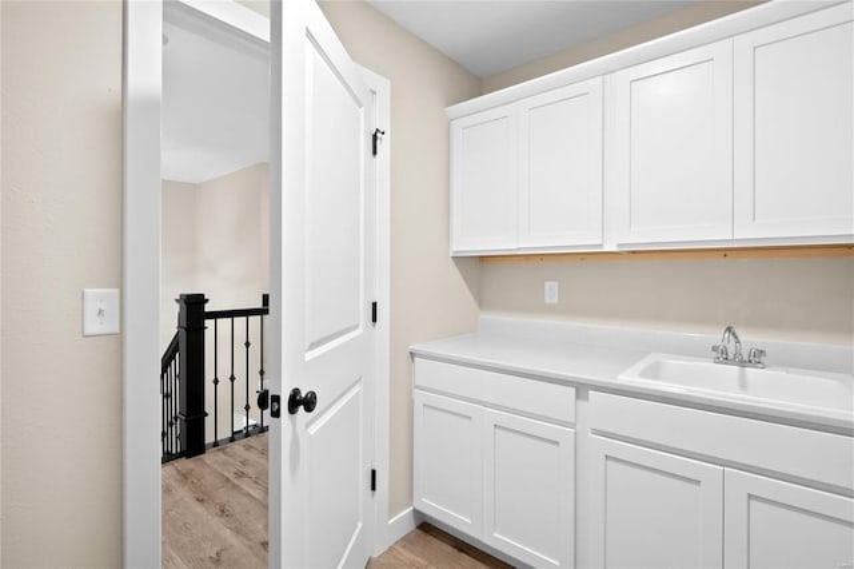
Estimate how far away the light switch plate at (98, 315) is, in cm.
103.9
